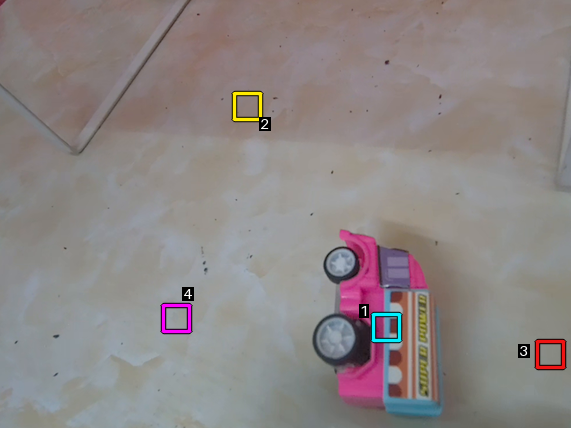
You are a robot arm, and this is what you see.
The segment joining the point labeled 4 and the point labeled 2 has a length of 0.119 meters.
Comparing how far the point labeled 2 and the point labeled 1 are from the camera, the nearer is the point labeled 1.
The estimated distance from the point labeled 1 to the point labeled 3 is 0.052 meters.
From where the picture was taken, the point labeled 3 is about 0.106 meters away.
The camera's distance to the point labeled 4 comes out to 0.170 meters.
